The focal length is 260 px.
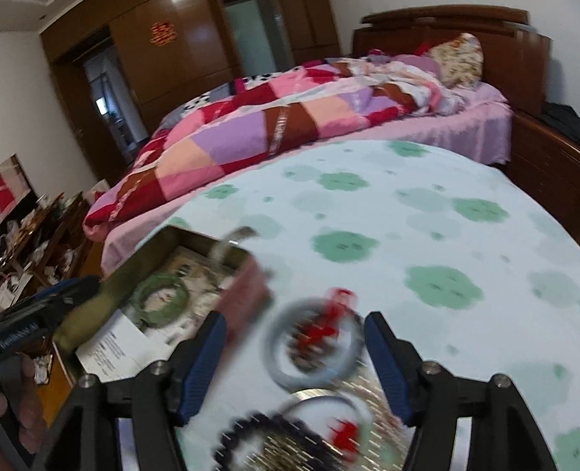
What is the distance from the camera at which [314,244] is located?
275mm

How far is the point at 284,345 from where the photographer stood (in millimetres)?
195

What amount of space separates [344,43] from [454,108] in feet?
8.537

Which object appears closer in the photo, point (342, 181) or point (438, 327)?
point (438, 327)

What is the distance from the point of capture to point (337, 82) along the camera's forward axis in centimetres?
103.1

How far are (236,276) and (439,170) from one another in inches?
11.66

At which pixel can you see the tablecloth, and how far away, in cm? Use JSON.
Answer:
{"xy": [427, 223], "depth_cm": 25.2}

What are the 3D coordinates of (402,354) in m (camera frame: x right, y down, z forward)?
(0.040, 0.042, 0.079)

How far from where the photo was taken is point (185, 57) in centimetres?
236.0

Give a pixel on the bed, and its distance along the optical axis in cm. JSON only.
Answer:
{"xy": [299, 115], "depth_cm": 85.5}

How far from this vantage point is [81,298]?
0.498 feet

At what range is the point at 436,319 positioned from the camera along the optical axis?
17.5 cm

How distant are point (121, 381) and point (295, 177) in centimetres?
35.5

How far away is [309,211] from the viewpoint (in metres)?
0.320

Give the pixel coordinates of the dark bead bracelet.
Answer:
(265,466)

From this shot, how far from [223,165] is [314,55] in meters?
2.841

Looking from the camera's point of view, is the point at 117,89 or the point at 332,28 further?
the point at 117,89

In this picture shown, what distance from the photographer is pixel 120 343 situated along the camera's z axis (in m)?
0.216

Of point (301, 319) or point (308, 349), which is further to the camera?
point (301, 319)

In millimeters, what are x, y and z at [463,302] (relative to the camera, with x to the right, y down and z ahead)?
(142, 53, 176)
